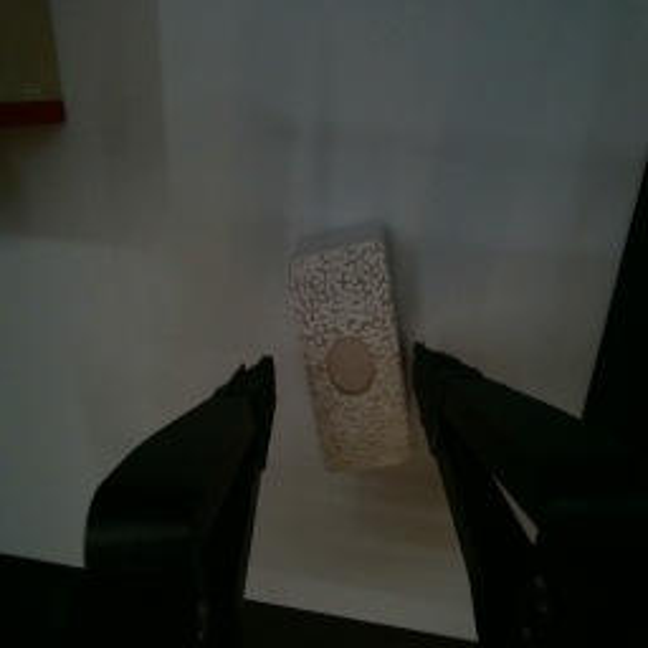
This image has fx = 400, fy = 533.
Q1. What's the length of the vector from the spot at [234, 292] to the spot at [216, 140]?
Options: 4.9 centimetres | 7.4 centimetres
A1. 4.9 centimetres

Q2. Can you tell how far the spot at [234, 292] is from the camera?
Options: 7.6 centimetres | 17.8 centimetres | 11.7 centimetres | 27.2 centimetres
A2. 17.8 centimetres

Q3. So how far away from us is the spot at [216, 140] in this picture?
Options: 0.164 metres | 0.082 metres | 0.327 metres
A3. 0.164 metres

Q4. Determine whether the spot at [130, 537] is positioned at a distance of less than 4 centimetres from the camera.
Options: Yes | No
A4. No

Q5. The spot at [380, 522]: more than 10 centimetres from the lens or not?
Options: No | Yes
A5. Yes

